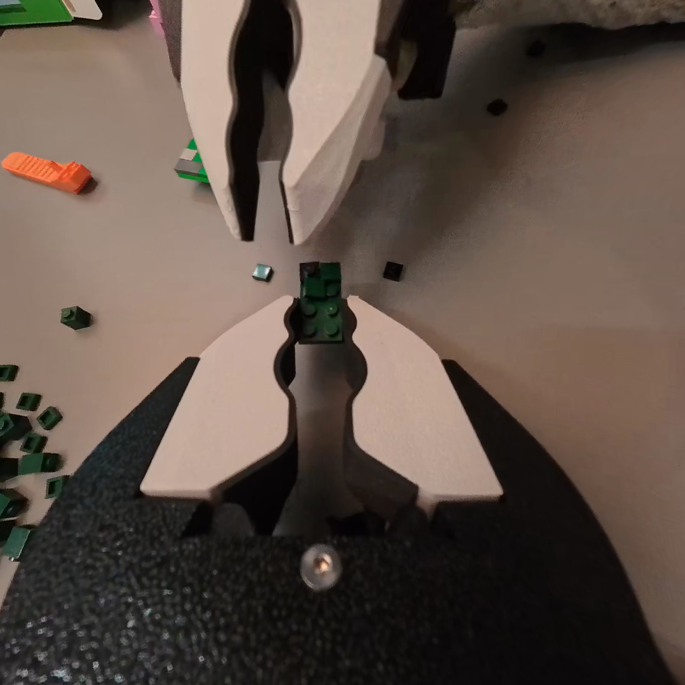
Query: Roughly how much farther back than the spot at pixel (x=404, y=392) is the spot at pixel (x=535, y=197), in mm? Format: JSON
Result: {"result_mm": 96}
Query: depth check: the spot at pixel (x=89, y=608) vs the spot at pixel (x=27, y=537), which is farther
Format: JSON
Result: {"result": "spot at pixel (x=27, y=537)"}
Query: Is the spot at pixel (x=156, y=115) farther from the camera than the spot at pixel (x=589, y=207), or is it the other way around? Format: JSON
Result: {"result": "spot at pixel (x=156, y=115)"}
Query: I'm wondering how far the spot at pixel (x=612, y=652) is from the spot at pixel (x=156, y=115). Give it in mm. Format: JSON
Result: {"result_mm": 314}
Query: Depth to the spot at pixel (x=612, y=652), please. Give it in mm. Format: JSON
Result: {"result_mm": 50}
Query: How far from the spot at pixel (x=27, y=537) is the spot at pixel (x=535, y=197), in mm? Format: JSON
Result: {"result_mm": 273}
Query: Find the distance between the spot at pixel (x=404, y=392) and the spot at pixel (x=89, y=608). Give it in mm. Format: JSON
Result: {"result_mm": 67}
